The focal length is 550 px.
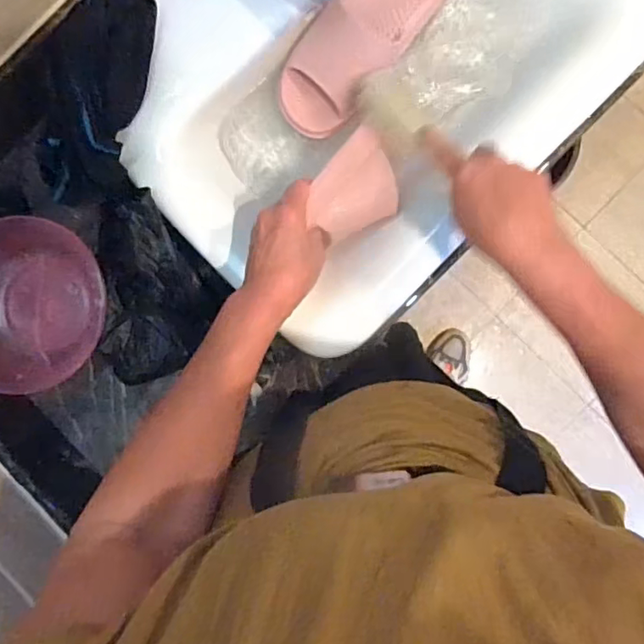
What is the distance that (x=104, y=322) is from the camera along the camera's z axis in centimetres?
60.3

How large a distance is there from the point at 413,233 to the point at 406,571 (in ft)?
1.221

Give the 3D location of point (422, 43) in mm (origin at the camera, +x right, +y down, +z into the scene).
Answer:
(117, -323, 607)

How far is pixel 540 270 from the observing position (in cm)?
39.4

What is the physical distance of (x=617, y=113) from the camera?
1.097m

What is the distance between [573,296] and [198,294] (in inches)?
13.65

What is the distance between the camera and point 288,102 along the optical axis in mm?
574

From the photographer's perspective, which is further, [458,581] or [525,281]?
[525,281]

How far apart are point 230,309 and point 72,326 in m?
0.299

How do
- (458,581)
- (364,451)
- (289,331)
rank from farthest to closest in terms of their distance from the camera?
(289,331), (364,451), (458,581)

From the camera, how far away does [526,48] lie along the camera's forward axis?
56.4 centimetres

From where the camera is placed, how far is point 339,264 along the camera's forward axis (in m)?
0.549

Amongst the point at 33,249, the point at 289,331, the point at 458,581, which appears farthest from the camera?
the point at 33,249

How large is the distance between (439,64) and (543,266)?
0.331 m

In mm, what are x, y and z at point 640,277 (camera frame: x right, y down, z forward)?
(682, -101, 1162)

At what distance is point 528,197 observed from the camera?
41.7 cm

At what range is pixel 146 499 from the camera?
36.9 centimetres

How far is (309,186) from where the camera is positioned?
497 millimetres

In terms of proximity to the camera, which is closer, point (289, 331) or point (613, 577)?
point (613, 577)

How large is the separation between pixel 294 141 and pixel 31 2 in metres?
0.288

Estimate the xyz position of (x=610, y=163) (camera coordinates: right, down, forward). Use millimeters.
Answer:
(610, -340, 1126)

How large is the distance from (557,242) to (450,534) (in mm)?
242

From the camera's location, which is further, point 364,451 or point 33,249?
point 33,249
